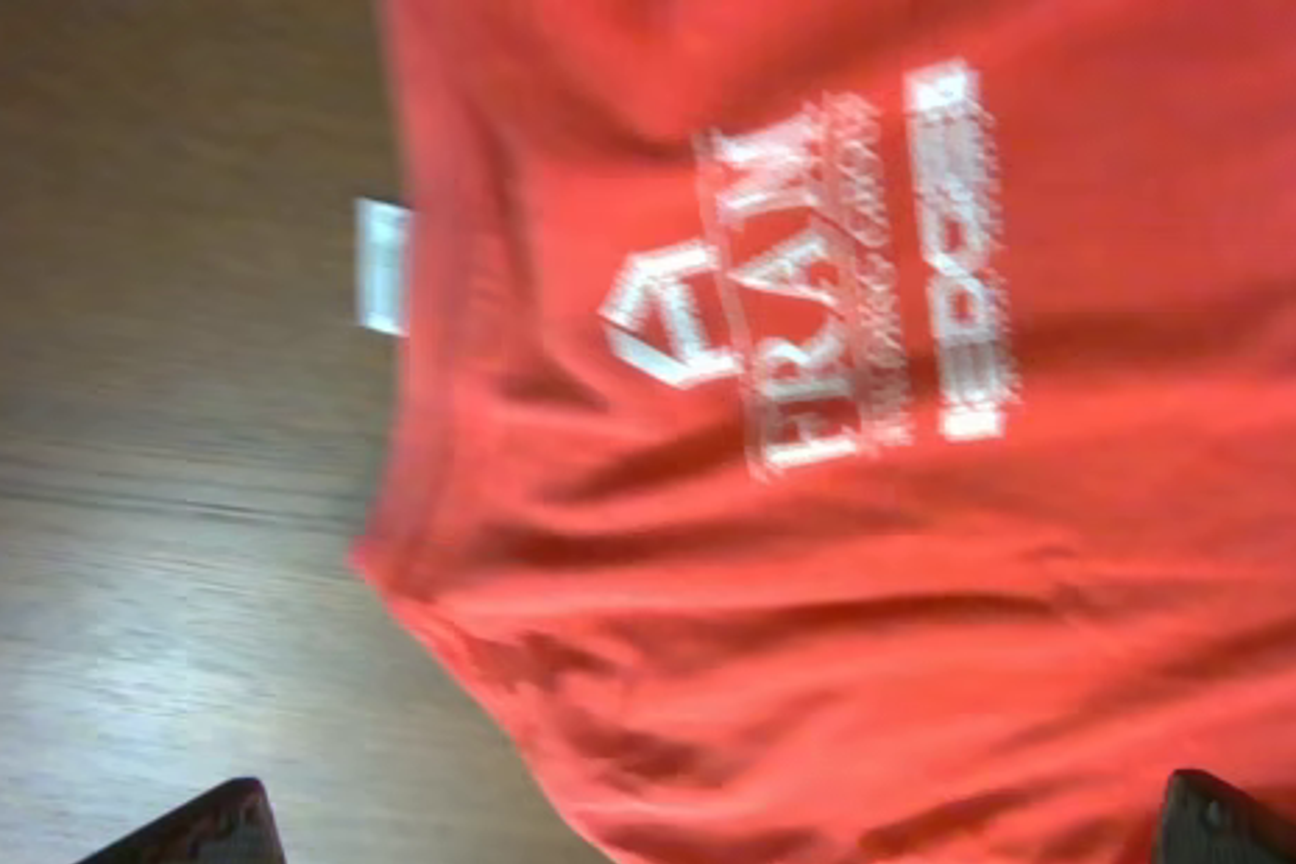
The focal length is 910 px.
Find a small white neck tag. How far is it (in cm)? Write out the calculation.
Pixel: (388, 266)
Edge pixels: (383, 202), (383, 333)
Size in pixels = 333 - 202 = 131 px
Actual size ~ 3.4 cm
Distance from the camera = focal length * actual size / size in pixels = 910 * 3.4 / 131 = 23.6 cm
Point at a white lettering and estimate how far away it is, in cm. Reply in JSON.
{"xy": [823, 280], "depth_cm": 23.7}
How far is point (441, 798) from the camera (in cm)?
31.2
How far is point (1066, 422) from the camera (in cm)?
24.9
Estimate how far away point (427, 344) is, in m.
0.25
